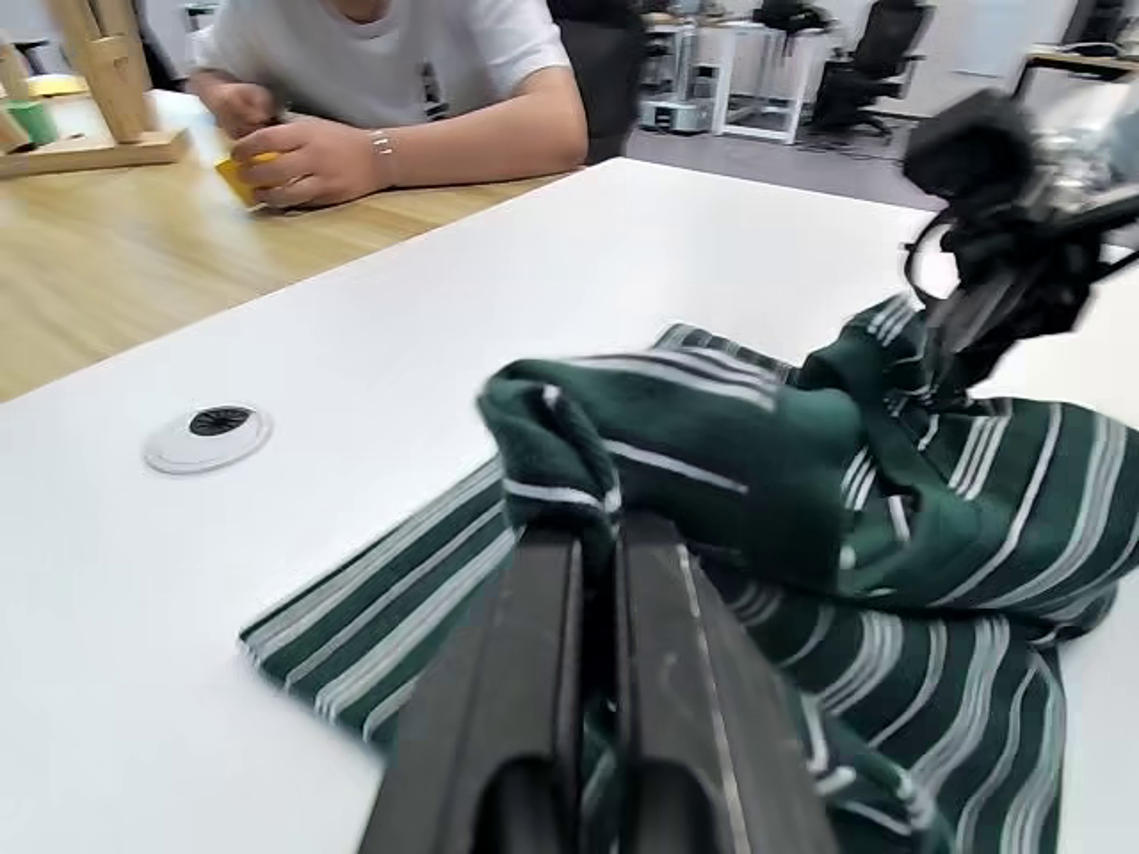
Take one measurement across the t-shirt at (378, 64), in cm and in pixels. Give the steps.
Actual size ≈ 45.3 cm
Endpoints: (196, 64), (568, 64)
Size in pixels = 568 − 196 = 372 px
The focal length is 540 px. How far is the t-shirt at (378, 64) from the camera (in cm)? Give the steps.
Distance from the camera = focal length × actual size ÷ size in pixels = 540 × 45.3 ÷ 372 = 65.8 cm
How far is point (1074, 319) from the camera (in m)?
0.244
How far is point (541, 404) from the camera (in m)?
0.091
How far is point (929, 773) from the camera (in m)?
0.162
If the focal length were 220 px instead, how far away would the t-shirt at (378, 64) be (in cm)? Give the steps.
Distance from the camera = focal length × actual size ÷ size in pixels = 220 × 45.3 ÷ 372 = 26.8 cm
